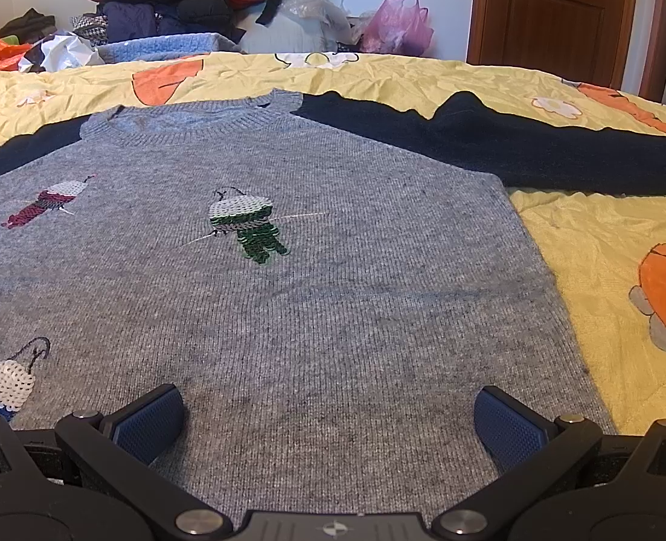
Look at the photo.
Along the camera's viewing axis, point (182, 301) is 7 in out.
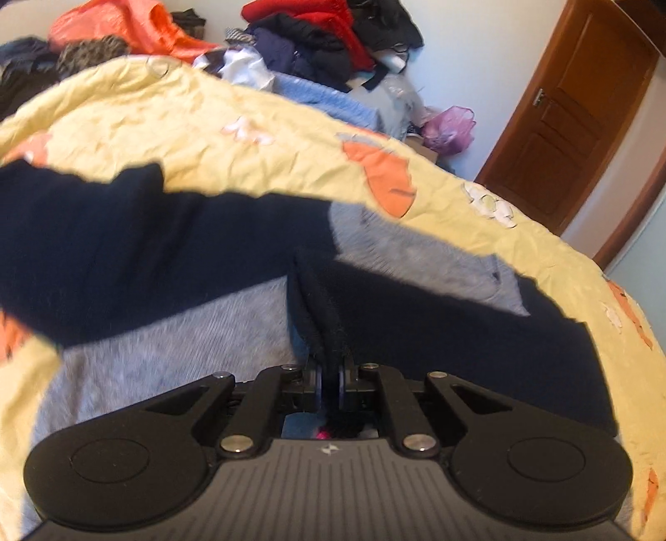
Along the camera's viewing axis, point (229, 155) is 10 in out.
